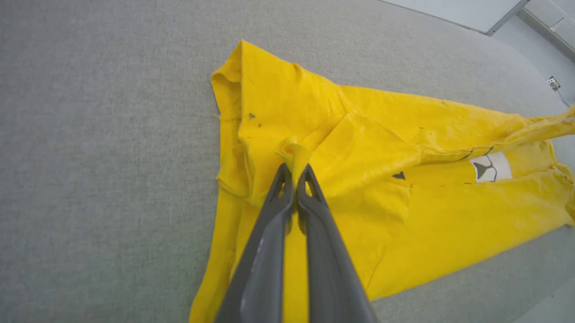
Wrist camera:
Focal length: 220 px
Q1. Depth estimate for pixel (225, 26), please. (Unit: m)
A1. 0.215

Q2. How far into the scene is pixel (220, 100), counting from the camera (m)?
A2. 0.171

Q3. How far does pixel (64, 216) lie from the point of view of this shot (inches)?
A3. 4.7

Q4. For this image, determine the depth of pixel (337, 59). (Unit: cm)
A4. 24.1

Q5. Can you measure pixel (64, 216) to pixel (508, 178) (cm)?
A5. 39.8

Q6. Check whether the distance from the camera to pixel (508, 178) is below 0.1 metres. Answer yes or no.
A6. No.

